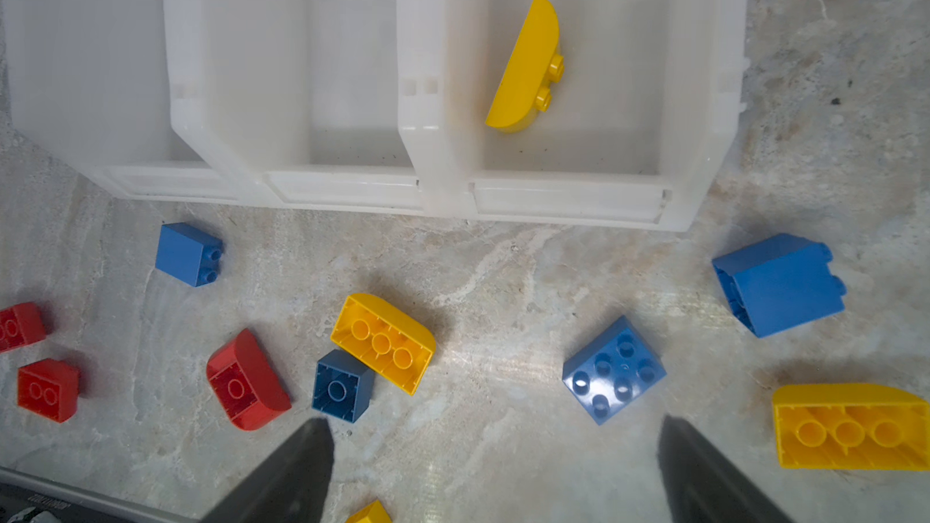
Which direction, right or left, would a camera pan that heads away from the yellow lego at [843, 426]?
left
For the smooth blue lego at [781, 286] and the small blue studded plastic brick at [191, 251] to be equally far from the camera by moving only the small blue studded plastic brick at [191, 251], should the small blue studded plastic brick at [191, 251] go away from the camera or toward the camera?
toward the camera
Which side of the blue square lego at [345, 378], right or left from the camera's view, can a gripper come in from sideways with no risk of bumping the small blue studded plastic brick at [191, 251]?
right
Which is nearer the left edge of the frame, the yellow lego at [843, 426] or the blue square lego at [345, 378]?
the blue square lego
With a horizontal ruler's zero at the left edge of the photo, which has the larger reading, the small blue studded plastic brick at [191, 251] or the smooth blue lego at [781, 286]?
the smooth blue lego
